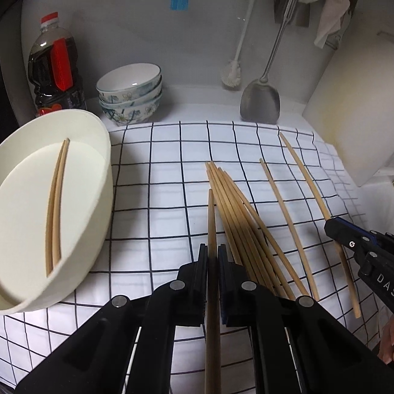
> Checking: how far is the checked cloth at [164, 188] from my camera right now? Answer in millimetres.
243
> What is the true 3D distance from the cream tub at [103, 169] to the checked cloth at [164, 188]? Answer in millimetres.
102
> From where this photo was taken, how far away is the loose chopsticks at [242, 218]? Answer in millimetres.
224
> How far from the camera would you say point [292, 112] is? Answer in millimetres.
432
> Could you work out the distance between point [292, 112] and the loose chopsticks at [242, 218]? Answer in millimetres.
396
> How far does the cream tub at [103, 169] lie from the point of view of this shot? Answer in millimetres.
150
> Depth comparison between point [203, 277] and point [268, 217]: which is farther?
point [268, 217]
